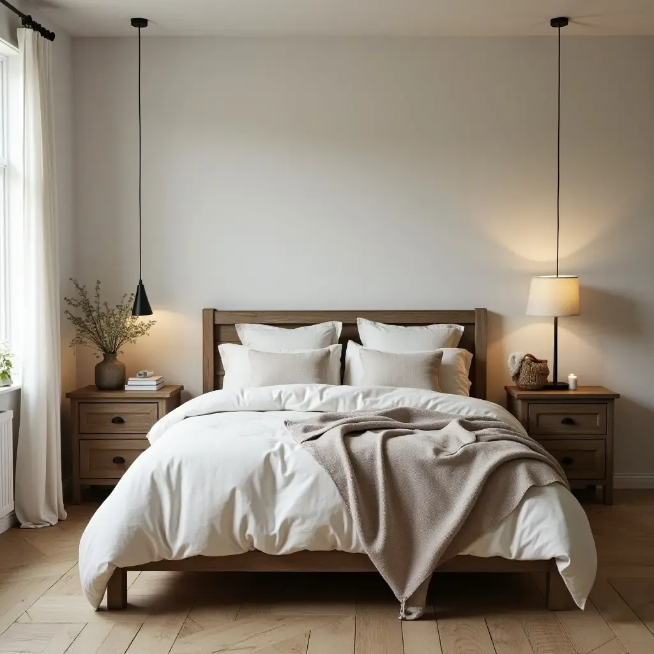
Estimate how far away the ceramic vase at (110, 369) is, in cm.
475.8
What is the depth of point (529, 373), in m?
4.688
